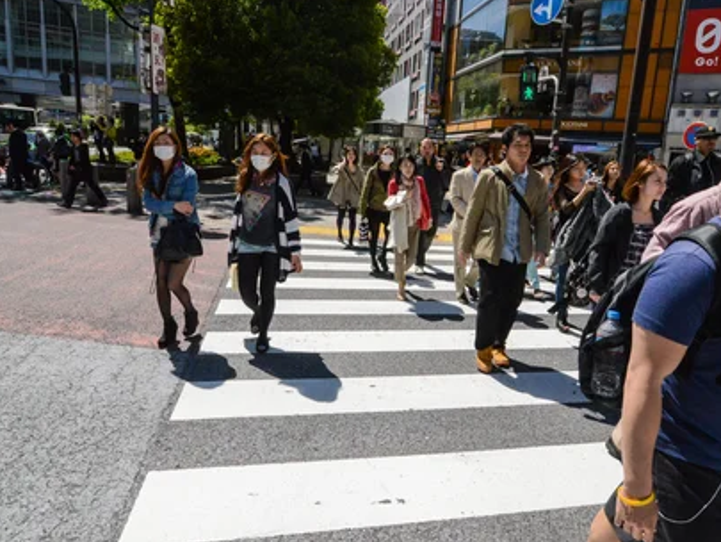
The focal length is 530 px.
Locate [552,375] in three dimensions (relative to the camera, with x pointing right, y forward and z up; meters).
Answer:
(1.70, 4.63, -0.91)

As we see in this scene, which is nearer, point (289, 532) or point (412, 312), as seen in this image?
point (289, 532)

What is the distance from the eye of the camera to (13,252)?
26.0 ft

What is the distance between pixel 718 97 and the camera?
1979cm

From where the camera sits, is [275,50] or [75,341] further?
[275,50]

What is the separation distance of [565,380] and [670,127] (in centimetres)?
2113

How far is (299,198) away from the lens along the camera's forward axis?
18.1m

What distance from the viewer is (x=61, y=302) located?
5.82 m

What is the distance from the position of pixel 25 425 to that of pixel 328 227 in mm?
9618

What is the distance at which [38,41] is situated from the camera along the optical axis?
55355 millimetres

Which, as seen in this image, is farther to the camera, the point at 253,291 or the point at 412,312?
the point at 412,312

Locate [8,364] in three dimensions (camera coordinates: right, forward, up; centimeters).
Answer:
(-266, 427, -70)

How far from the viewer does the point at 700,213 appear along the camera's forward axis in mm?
3102

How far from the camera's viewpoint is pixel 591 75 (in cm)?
2266

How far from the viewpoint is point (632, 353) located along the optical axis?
151 cm

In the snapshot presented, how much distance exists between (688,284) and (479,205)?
3.09 m

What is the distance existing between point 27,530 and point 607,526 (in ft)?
8.06

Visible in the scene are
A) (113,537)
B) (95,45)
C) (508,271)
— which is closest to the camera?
(113,537)

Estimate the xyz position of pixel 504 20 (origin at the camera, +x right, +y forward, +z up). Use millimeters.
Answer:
(7022, 24737, 12150)

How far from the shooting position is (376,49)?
1950cm

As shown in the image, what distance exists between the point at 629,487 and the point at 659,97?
24440 millimetres

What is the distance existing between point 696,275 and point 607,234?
3.26m

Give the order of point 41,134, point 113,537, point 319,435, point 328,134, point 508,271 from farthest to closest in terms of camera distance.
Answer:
point 328,134, point 41,134, point 508,271, point 319,435, point 113,537
